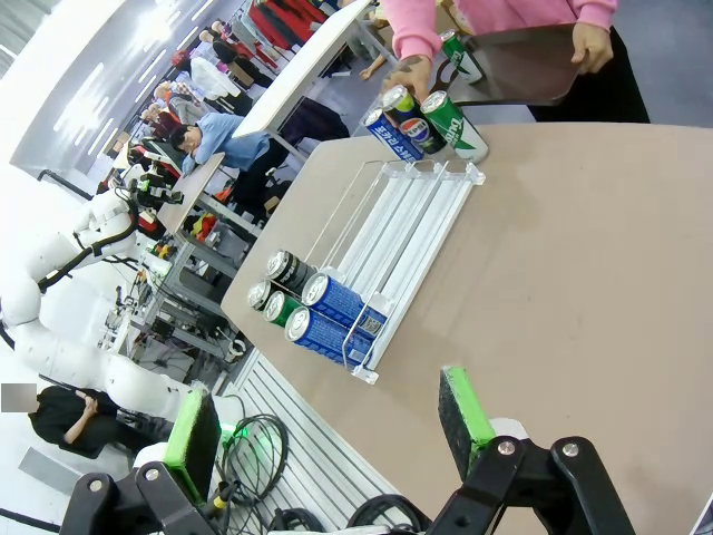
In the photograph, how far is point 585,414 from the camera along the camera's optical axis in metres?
0.367

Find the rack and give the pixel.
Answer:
(412, 212)

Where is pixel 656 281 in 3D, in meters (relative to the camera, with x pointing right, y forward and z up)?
(0.337, 0.358, -0.001)

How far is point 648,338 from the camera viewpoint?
1.131ft

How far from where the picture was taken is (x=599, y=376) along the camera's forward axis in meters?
0.373

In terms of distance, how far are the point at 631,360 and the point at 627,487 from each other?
13.4 cm

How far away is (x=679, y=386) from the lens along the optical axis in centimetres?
30.1

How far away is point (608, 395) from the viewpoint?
356 mm

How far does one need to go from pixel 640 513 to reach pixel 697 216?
323 millimetres

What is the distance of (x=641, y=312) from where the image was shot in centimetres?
36.2

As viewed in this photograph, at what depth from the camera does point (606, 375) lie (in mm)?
368

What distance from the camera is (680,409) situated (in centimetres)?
28.9

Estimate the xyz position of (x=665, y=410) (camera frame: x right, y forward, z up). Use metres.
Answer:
(0.314, 0.303, -0.130)

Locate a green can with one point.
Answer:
[457,50]
